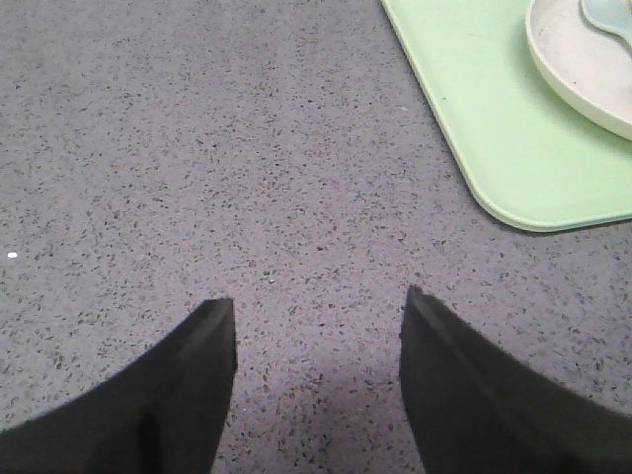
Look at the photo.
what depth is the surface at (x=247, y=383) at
22 cm.
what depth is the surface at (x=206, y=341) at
9 cm.
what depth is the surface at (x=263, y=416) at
21 cm.
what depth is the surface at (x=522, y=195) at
28 cm.
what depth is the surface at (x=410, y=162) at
30 cm.
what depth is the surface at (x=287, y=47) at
36 cm.
